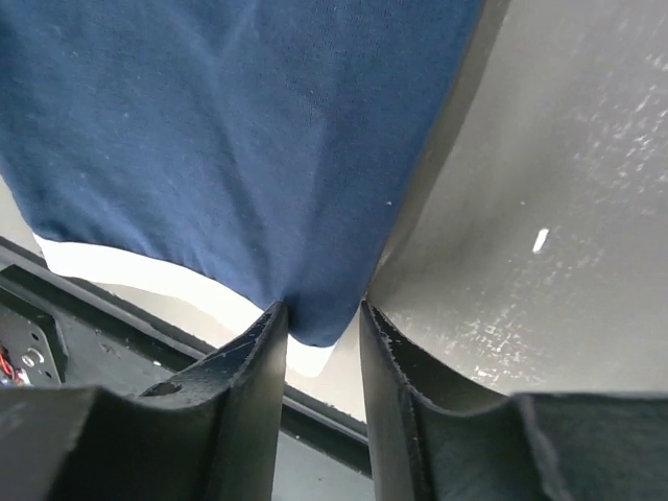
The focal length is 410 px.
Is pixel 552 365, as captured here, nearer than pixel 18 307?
Yes

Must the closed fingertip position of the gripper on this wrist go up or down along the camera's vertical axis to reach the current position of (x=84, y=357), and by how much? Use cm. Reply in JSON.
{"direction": "down", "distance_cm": 4.9}

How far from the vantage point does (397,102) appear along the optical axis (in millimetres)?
104

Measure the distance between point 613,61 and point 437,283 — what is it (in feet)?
0.244

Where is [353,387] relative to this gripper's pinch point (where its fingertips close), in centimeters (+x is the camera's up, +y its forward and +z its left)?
(-3.9, 3.1, -1.2)

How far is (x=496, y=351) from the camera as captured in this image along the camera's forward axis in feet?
0.457

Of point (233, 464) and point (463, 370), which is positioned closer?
point (233, 464)

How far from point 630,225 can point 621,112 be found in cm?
2.9

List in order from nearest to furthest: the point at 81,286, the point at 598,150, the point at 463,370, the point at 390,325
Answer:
1. the point at 598,150
2. the point at 390,325
3. the point at 463,370
4. the point at 81,286

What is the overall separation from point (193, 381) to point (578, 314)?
0.109 metres

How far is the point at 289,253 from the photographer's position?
0.448ft

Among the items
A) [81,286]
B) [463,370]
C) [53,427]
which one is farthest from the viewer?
[81,286]

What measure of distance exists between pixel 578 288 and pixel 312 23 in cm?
10.2

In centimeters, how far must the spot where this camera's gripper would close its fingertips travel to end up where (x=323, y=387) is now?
5.7

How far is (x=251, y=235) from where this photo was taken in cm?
13.9

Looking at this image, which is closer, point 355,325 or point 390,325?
point 390,325

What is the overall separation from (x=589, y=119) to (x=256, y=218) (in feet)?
0.318

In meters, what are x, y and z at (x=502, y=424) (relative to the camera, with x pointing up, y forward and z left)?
(-0.015, 0.035, -0.015)

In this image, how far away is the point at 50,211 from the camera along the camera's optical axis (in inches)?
6.17

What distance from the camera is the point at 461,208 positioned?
0.118m

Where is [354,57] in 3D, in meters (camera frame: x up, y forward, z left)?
(0.048, 0.099, -0.005)

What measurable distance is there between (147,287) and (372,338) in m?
0.108

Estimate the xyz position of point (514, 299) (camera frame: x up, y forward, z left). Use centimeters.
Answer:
(-1.4, 12.7, -5.6)

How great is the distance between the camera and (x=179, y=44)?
4.54 inches

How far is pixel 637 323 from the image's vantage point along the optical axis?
0.378 feet

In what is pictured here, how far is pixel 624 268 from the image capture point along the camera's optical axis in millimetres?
109

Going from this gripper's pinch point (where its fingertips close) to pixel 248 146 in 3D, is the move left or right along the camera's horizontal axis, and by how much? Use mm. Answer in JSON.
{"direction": "left", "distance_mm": 22}
